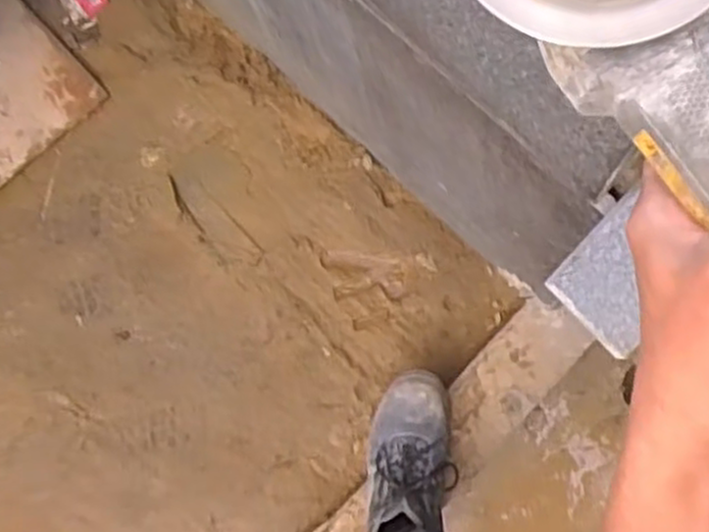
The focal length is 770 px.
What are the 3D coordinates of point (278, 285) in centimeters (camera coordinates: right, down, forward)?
(-12.4, 3.1, 131.6)

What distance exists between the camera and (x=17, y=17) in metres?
1.466

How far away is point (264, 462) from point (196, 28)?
77.3 cm

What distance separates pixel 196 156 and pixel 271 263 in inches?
9.34

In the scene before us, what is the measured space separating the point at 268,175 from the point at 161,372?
0.370 metres

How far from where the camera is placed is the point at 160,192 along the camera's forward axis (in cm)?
136.3

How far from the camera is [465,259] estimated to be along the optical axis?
127.2 cm

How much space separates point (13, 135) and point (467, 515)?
3.440 ft

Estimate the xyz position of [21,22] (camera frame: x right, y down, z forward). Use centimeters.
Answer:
(-60.9, -44.9, 146.3)

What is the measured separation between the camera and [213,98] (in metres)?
1.396

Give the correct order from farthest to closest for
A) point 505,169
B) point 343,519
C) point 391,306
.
point 391,306 > point 343,519 > point 505,169

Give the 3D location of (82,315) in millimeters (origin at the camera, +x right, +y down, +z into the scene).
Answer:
(-451, 80, 1358)

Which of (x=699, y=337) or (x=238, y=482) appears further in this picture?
(x=238, y=482)

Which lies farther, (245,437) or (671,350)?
(245,437)

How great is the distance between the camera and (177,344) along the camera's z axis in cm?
132.1

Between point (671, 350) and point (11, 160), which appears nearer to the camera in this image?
point (671, 350)

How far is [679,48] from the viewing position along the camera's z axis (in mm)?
252

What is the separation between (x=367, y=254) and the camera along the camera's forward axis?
4.287 feet

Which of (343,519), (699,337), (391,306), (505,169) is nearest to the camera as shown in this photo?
(699,337)

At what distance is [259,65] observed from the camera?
1.391 meters

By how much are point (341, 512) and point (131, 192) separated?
2.110 ft

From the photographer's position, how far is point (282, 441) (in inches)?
49.82

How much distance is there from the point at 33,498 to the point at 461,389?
26.97 inches
